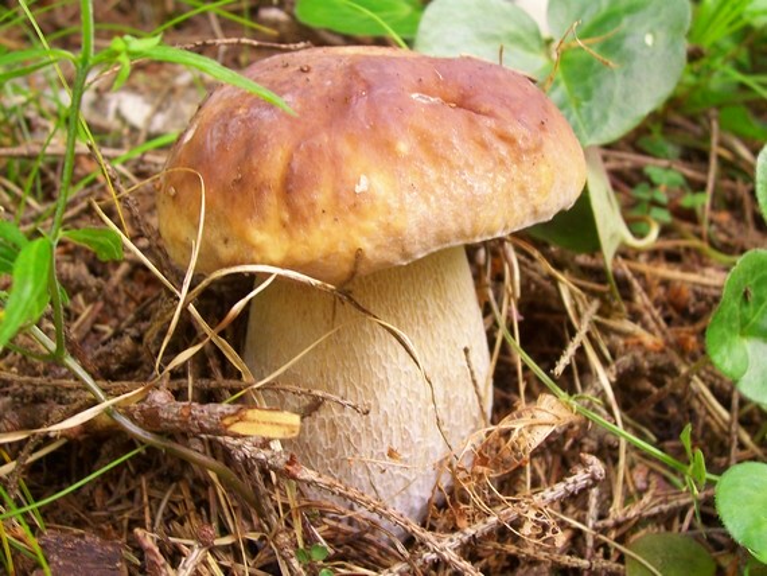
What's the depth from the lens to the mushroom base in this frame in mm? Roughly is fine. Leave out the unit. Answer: 330
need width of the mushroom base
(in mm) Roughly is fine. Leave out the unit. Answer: 68
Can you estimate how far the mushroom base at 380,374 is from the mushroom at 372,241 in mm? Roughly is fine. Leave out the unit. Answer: 57
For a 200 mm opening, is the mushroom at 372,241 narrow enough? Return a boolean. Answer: true
